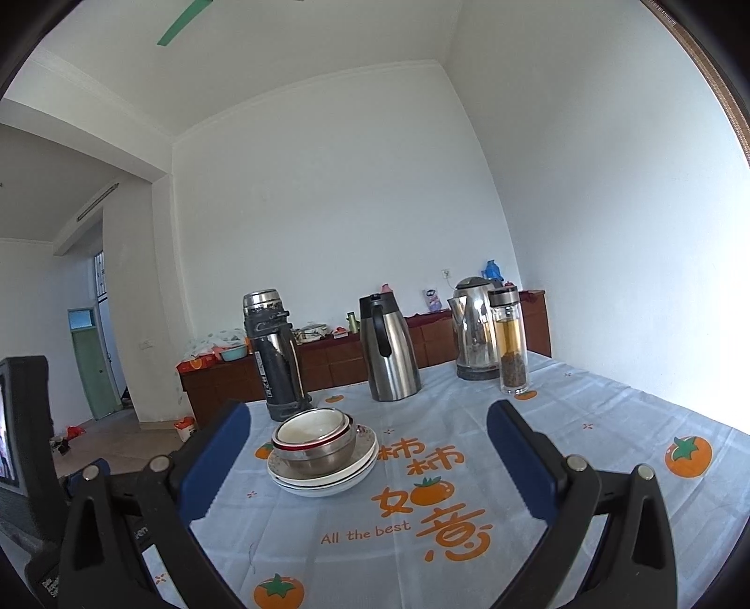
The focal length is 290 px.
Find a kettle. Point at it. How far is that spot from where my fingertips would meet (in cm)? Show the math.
Where the fingertips would meet: at (369, 399), depth ≈ 12.9 cm
Kettle: at (384, 330), depth ≈ 61.6 cm
Forward = object depth − fingertip depth = 61.6 − 12.9 = 48.7 cm
Right of the fingertips ≈ 3.6 cm
Down from the fingertips ≈ -1.4 cm
Straight-line distance = √(forward² + right² + down²) = √(48.7² + 3.6² + (-1.4)²) = 48.9 cm
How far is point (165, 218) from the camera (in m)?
2.705
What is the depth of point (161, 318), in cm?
283.0
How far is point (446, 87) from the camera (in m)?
2.516
